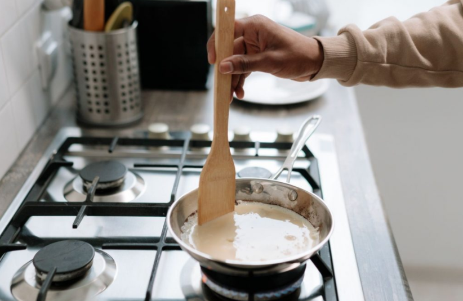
I'm curious how wide the stainless steel frying pan is. Measure in cm. A rough figure will do.
Answer:
17
Looking at the picture, what's the actual width of the metal utensil holder in cm? A rough figure will do.
Answer:
11
Could you tell me how long the metal utensil holder is in the real world in cm? A rough figure will do.
Answer:
16
